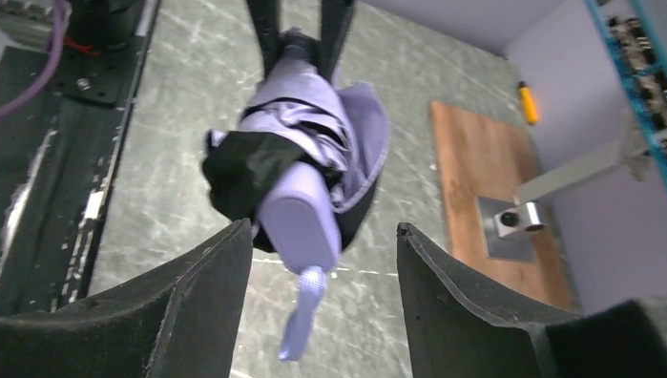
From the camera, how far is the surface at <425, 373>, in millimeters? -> 98mm
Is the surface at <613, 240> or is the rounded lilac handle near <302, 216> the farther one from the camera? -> the surface at <613, 240>
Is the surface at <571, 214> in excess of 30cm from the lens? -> yes
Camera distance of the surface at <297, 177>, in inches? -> 6.7in
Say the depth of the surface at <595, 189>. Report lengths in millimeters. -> 696mm
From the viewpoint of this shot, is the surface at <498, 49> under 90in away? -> yes
